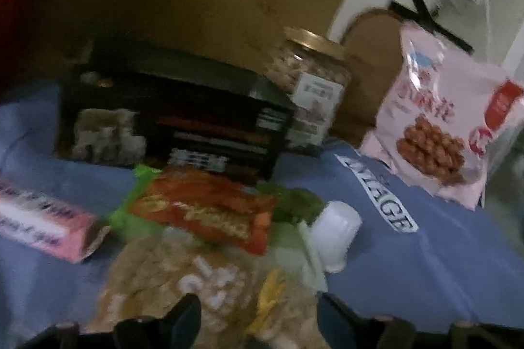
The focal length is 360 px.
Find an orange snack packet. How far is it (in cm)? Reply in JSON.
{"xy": [213, 207], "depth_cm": 22.2}
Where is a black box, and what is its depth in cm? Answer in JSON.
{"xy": [147, 103], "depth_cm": 25.8}
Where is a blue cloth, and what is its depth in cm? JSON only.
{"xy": [417, 275], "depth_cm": 30.6}
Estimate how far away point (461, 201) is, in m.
0.511
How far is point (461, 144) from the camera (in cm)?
45.9
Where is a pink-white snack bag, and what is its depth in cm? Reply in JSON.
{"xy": [32, 218], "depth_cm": 16.8}
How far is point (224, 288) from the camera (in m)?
0.179
